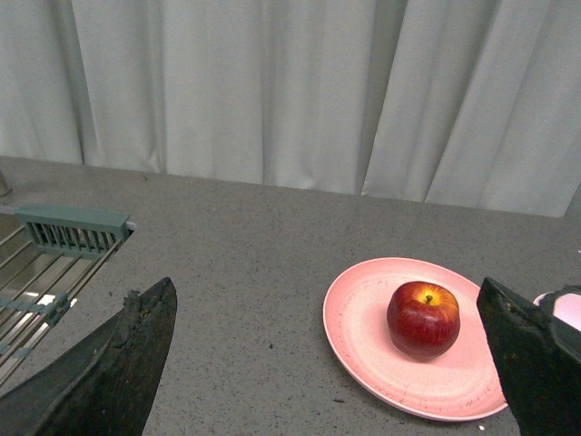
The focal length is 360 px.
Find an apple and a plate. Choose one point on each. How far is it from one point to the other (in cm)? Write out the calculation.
Apple: pixel (422, 308), depth ~ 37.3 cm
Plate: pixel (455, 386), depth ~ 37.9 cm
Offset across the image ~ 9.2 cm
Depth offset = 37.9 - 37.3 = 0.6 cm
Total distance = sqrt(offset across the image**2 + depth offset**2) = sqrt(9.2**2 + 0.6**2) = 9.2 cm
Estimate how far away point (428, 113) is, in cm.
62.9
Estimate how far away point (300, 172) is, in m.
0.722
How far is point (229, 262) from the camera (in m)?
0.535
